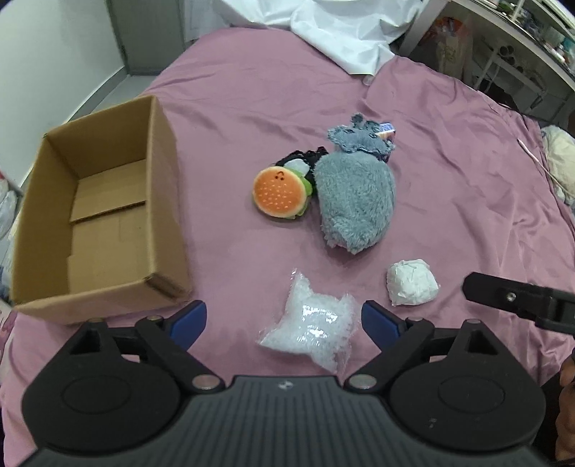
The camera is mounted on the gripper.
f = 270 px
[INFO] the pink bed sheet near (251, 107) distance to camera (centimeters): 35.1
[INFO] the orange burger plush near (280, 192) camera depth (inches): 10.0
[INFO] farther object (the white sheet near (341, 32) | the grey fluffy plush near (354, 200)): white sheet
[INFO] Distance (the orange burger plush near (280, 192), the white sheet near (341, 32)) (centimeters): 55.2
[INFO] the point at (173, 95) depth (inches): 14.5
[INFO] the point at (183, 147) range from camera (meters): 0.317
